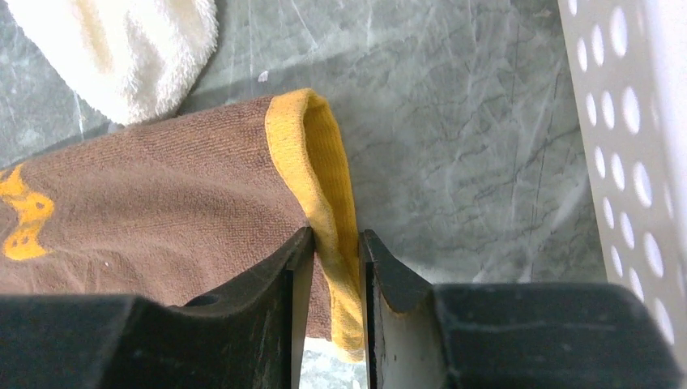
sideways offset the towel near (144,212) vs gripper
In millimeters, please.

Left 99 millimeters.

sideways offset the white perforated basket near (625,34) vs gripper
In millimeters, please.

Right 54 millimeters.

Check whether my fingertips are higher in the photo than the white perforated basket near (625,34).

No.

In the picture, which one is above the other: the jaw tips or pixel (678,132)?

Pixel (678,132).

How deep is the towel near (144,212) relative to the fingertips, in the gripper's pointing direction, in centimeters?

2.5 centimeters.

